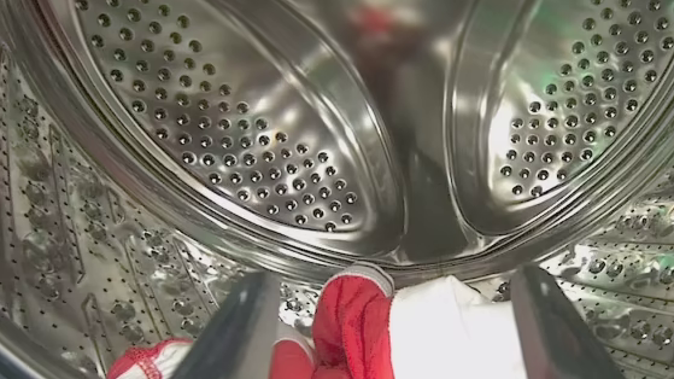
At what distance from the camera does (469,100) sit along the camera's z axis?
425 millimetres

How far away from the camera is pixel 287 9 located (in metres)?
0.422

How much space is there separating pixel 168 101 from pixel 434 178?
20.4cm

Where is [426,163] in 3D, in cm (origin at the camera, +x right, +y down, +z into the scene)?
(7.0, -2.0, 45.1)

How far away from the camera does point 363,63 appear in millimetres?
432

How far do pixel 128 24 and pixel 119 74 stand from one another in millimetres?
35

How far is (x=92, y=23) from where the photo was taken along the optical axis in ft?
1.349

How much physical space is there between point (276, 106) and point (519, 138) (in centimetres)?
18.3

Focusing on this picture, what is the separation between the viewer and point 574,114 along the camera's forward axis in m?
0.400

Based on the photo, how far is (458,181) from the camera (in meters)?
0.446

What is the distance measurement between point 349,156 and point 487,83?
0.393ft

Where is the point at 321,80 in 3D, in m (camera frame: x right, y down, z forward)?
(-0.011, -0.082, 0.443)

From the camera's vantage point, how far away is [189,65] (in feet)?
1.429

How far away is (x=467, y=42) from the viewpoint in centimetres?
40.8

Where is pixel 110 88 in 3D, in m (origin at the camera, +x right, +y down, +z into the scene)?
(-0.156, -0.070, 0.427)

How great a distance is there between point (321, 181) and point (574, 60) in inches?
8.11

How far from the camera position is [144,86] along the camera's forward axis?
0.435 metres
